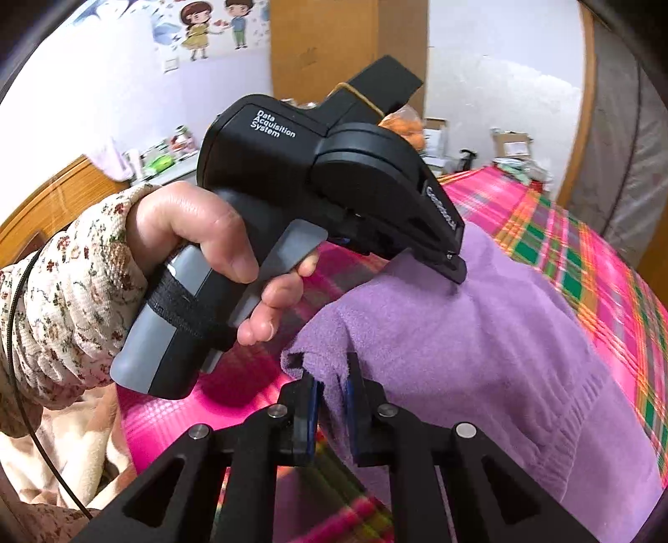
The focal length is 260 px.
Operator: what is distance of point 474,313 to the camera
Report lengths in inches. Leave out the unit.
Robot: 6
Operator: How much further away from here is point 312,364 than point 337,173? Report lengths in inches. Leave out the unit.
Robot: 1
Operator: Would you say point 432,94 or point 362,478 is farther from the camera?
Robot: point 432,94
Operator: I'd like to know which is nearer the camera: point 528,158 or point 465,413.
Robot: point 465,413
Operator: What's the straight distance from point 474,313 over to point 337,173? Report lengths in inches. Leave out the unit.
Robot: 6
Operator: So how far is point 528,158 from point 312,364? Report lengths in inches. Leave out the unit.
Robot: 57
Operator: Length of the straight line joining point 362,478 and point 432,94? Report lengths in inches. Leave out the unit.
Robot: 71
